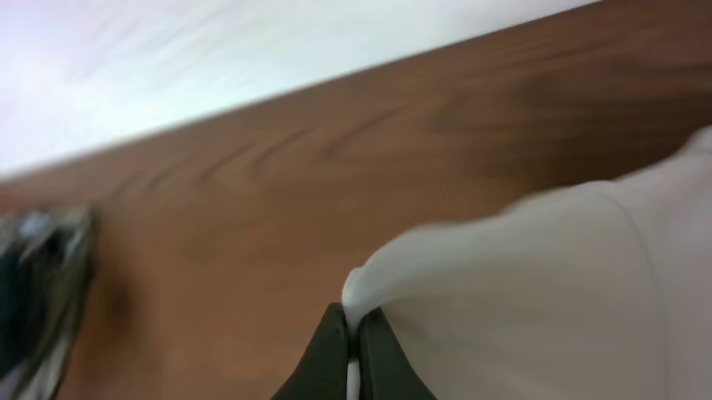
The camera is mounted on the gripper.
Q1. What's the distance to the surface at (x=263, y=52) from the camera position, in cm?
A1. 40.3 centimeters.

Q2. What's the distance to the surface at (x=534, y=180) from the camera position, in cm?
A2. 32.2 centimeters.

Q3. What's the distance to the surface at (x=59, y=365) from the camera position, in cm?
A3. 51.7 centimeters.

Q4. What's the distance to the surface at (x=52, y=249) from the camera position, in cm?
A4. 54.7 centimeters.

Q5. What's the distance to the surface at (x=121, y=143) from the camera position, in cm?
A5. 62.4 centimeters.

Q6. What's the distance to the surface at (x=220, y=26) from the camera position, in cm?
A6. 36.4 centimeters.

